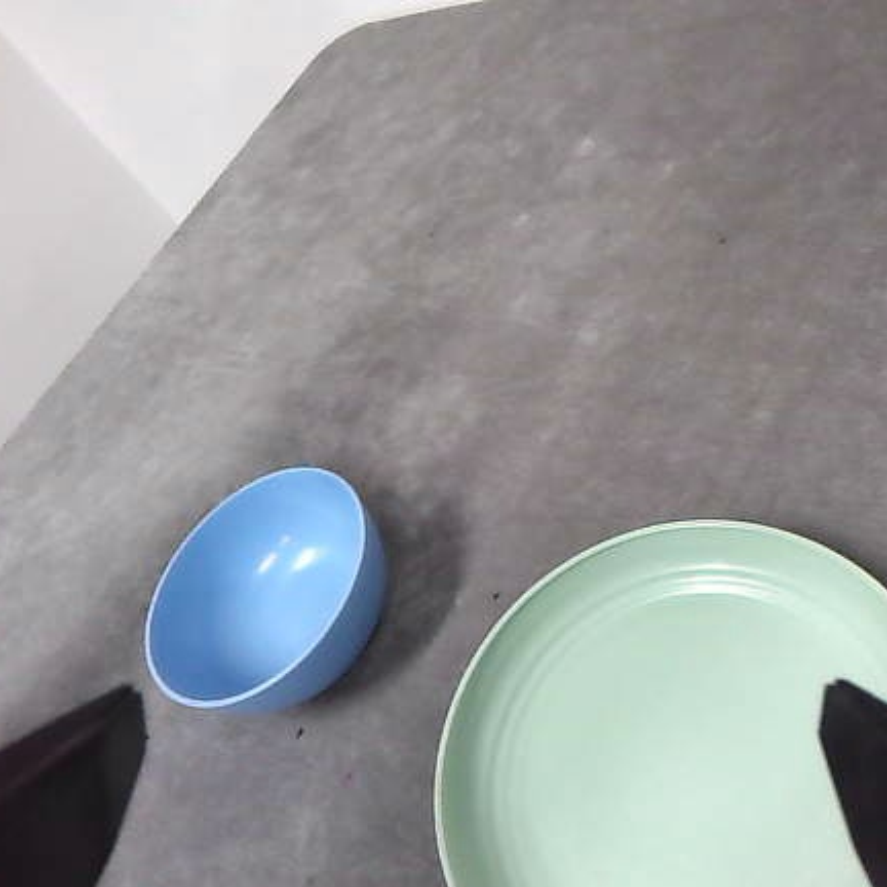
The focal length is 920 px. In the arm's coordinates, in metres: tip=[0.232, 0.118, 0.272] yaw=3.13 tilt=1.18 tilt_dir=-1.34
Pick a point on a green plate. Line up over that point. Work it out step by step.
Green plate: at (641, 826)
Spot straight below the gripper: below the picture
Error right in the picture ≈ -0.063 m
Error up in the picture ≈ 0.083 m
Picture right, in the arm's axes = (cos(yaw), sin(yaw)) = (cos(3.13), sin(3.13)) = (-1.000, 0.012)
Picture up, in the arm's axes = (-sin(yaw), cos(yaw)) = (-0.012, -1.000)
Move = error right · picture right + error up · picture up = -0.063 · (-1.000, 0.012) + 0.083 · (-0.012, -1.000) = (0.062, -0.084) m
New position = tip + move = (0.232, 0.118) + (0.062, -0.084) = (0.294, 0.034) m
Distance to move = √(0.062² + (-0.084)²) = 0.104 m
Lined up before moving (within 0.02 m)? 0.104 ≥ 0.02, so no
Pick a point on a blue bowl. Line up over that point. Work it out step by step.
Blue bowl: at (267, 600)
Spot straight below the gripper: below the picture
Error right in the picture ≈ -0.259 m
Error up in the picture ≈ 0.243 m
Picture right, in the arm's axes = (cos(yaw), sin(yaw)) = (cos(3.13), sin(3.13)) = (-1.000, 0.012)
Picture up, in the arm's axes = (-sin(yaw), cos(yaw)) = (-0.012, -1.000)
Move = error right · picture right + error up · picture up = -0.259 · (-1.000, 0.012) + 0.243 · (-0.012, -1.000) = (0.256, -0.246) m
New position = tip + move = (0.232, 0.118) + (0.256, -0.246) = (0.488, -0.128) m
Distance to move = √(0.256² + (-0.246)²) = 0.355 m
Lined up before moving (within 0.02 m)? 0.355 ≥ 0.02, so no
